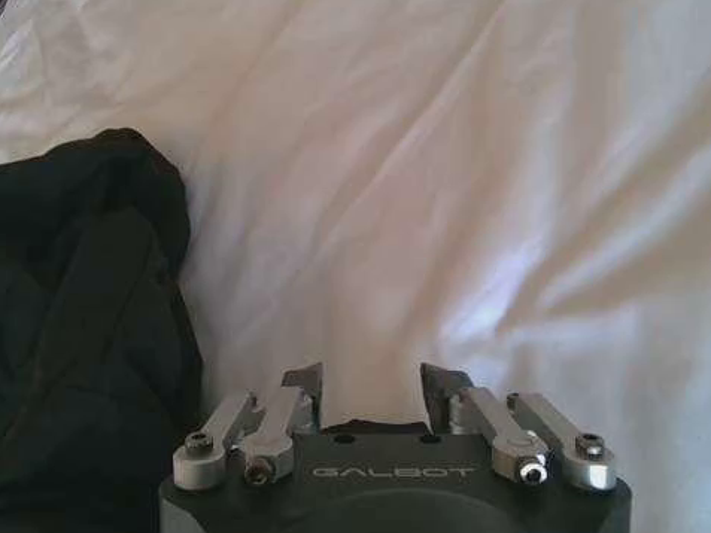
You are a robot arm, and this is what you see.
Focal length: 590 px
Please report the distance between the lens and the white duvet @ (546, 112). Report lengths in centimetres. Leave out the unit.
27.3
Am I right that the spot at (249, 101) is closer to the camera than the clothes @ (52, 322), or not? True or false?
false
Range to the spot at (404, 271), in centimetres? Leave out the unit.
29.3
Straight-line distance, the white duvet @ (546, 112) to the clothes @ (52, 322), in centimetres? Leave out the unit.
26.1
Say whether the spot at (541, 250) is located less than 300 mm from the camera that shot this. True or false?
true
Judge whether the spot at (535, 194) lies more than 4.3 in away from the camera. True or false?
true
